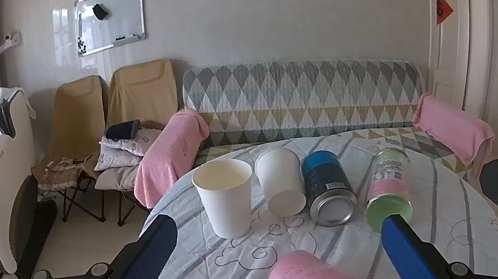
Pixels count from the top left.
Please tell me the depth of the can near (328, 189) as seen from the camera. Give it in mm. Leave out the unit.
302

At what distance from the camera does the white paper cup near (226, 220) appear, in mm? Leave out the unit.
286

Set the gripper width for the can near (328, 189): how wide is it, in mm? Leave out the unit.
59

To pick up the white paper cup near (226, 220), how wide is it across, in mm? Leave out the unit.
59

